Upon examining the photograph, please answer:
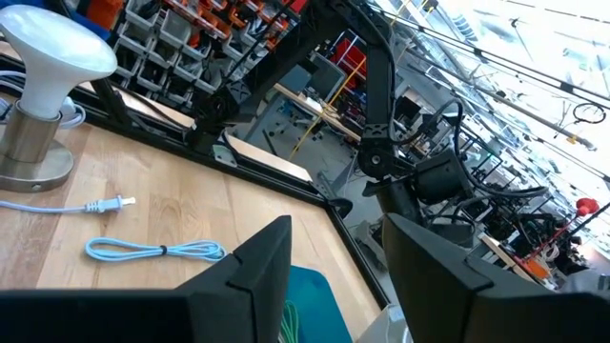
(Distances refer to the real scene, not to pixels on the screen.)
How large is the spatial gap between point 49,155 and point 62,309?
17.31 inches

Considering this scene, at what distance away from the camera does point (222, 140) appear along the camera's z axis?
2.163ft

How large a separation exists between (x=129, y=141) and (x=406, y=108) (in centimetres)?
467.2

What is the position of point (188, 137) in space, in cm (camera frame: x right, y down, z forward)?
(-22.7, -6.7, 58.7)

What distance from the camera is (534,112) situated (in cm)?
428.9

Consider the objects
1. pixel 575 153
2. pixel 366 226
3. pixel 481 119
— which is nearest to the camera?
pixel 366 226

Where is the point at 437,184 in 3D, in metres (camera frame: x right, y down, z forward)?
(0.189, 0.017, 0.442)

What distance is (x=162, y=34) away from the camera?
1804 millimetres

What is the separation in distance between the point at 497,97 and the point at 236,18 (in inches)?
164.48

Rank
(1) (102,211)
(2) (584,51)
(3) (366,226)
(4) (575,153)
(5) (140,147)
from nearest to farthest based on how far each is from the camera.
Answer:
(1) (102,211) < (5) (140,147) < (3) (366,226) < (2) (584,51) < (4) (575,153)

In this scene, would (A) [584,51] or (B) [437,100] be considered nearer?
(A) [584,51]

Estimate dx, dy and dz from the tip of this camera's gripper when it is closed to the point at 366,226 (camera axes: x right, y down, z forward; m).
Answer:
(0.543, 0.480, 2.755)

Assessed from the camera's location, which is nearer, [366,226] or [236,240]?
[236,240]

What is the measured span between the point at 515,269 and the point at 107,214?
9.051 ft

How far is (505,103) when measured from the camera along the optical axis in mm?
4498

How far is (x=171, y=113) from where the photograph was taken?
687mm

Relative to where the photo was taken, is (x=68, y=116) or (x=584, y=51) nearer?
(x=68, y=116)

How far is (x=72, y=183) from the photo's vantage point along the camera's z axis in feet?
1.252

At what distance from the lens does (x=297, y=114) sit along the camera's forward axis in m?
4.160

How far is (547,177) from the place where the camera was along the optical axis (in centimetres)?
420.7

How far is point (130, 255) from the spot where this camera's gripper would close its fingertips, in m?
0.331

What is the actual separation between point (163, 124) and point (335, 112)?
2339 mm

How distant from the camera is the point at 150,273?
1.156 ft

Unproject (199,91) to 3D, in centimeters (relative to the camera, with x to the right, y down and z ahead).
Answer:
(-73.0, -55.0, 208.7)

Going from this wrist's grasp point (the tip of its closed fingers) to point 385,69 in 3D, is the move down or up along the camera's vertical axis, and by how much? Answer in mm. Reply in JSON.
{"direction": "up", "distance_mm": 171}

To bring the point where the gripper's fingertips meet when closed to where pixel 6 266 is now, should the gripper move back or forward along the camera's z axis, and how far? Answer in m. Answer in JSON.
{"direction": "forward", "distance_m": 0.162}

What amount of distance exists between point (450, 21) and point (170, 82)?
4.402 m
